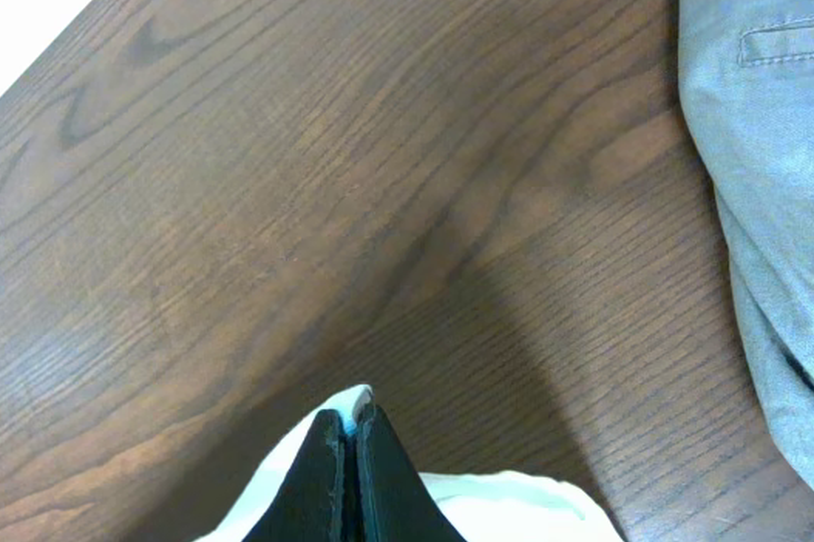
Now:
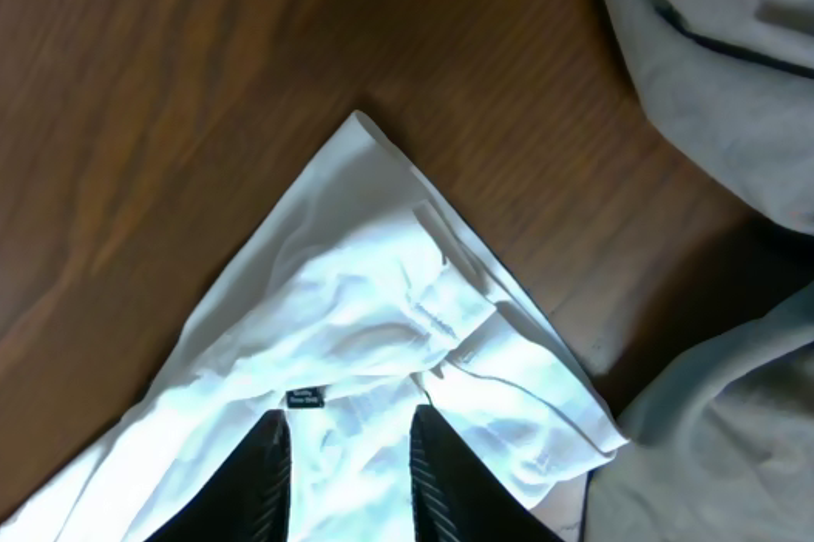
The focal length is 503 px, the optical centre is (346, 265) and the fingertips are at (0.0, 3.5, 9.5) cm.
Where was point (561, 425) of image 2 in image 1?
out of view
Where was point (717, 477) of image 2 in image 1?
out of view
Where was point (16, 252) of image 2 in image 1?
[185, 372]
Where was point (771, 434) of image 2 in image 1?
out of view
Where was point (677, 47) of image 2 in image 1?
[805, 399]
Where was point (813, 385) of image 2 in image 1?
out of view
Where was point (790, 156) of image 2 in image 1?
out of view
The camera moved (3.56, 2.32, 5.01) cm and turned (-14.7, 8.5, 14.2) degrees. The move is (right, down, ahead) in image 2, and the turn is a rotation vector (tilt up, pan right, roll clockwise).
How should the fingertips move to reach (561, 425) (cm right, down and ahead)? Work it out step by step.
Match in image 1: out of view, so can't triangulate
Estimated depth ≈ 19.4 cm
Right of the camera = (x - centre x) × depth / focal length = (561 - 346) × 19.4 / 503 = 8.3 cm
Down from the camera = (y - centre y) × depth / focal length = (425 - 265) × 19.4 / 503 = 6.2 cm
Offset = (right, down, depth) - fingertips = (8.3, 6.2, 19.4) - (0.0, 3.5, 9.5) = (8.3, 2.7, 9.9) cm
Between the fingers? no
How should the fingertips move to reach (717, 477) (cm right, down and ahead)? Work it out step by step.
Match in image 1: out of view, so can't triangulate
Estimated depth ≈ 16.3 cm
Right of the camera ≈ 12.2 cm
Down from the camera ≈ 7.0 cm
Offset = (right, down, depth) - fingertips = (12.2, 7.0, 16.3) - (0.0, 3.5, 9.5) = (12.2, 3.5, 6.8) cm
Between the fingers? no
